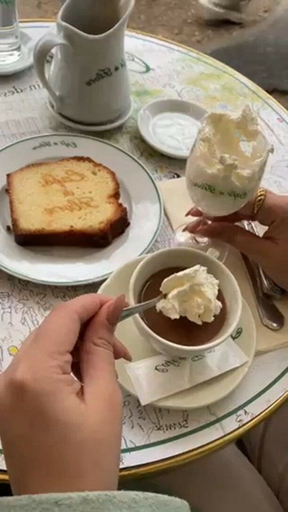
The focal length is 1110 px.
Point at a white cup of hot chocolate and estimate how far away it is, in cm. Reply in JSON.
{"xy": [183, 327], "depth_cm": 95.1}
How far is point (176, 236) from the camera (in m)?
1.082
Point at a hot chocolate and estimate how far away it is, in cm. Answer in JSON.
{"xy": [183, 323], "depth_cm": 95.2}
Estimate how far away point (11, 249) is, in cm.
103.8
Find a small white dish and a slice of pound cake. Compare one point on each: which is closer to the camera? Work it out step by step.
Small white dish: at (148, 351), depth ≈ 97.0 cm
Slice of pound cake: at (66, 203), depth ≈ 108.0 cm
Comparison: 97.0 < 108.0
Closer to the camera: small white dish
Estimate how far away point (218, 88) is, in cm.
127.2
